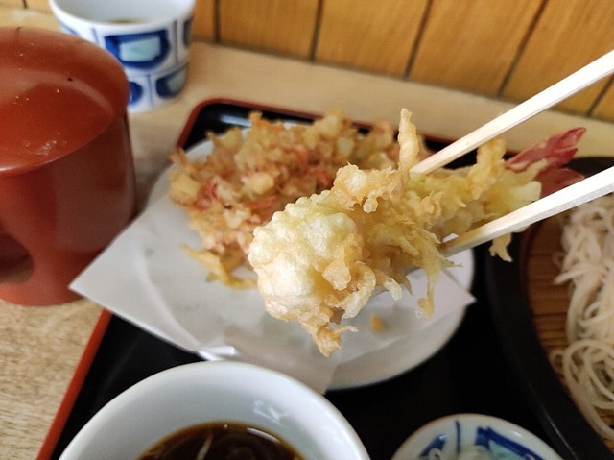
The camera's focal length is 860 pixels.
The fried tempura batter @ x=376, y=234 is at a depth of 14 inches.
The distance between the lens and the white paper liner is 18 inches.
The white plate appears at a camera distance of 17 inches.
Measured from the camera, the spot at pixel x=177, y=277 is 18 inches away.
The spot at pixel x=22, y=87 sits 15 inches from the camera.
